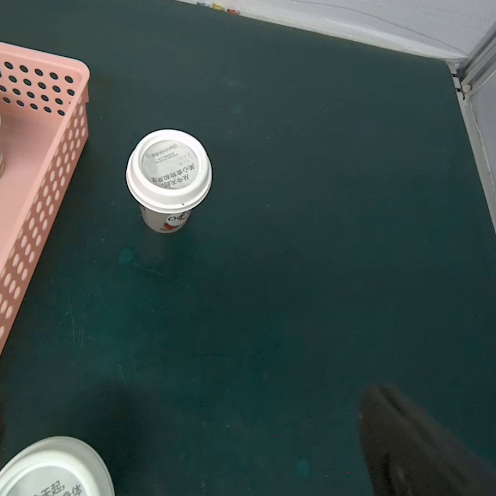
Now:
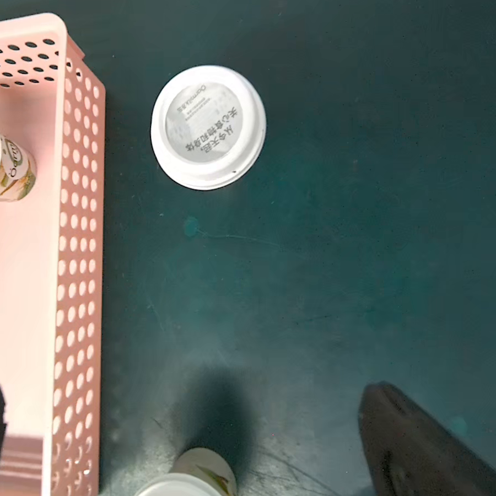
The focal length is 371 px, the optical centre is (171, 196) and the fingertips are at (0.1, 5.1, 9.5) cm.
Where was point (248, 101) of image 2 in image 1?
[204, 162]
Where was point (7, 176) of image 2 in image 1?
out of view
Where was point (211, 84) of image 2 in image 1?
[181, 144]
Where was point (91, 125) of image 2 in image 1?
[72, 150]
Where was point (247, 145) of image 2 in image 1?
[197, 188]
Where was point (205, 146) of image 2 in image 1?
[166, 183]
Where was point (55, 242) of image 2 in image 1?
[19, 225]
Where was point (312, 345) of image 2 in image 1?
[202, 377]
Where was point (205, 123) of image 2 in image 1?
[170, 168]
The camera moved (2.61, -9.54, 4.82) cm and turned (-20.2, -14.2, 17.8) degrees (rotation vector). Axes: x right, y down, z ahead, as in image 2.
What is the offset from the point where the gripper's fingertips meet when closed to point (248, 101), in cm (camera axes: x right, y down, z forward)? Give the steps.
Match in image 1: (204, 162)
Lens distortion: small
Corrected for the turn = (204, 162) rotated by (20.2, 14.2, -17.8) degrees = (272, -11)
Parallax in y = -11 - 101 = -112 px
Pixels from centre = -11 - 196 = -207 px
Depth = (focal length * move down - pixels from centre * move ahead) / parallax = (371 * (-9.54) - (-207) * 4.82) / (-112) = (-3539.34 - (-997.74)) / (-112) = -2541.6 / (-112) = 22.7 cm
Right of the camera ~ 4.7 cm
Down from the camera ~ -5.4 cm
Offset = (right, down, depth) - fingertips = (4.7, -5.4, 22.7) - (0.1, 5.1, 9.5) = (4.6, -10.5, 13.2) cm
Between the fingers? no
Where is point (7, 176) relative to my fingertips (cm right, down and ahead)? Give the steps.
Match in image 1: out of view, so can't triangulate
Estimated depth ~ 29.5 cm
Right of the camera = (x - centre x) * depth / focal length = (7 - 171) * 29.5 / 371 = -13.0 cm
Down from the camera = (y - centre y) * depth / focal length = (176 - 196) * 29.5 / 371 = -1.6 cm
Offset = (right, down, depth) - fingertips = (-13.0, -1.6, 29.5) - (0.1, 5.1, 9.5) = (-13.1, -6.7, 20.0) cm
Between the fingers? no
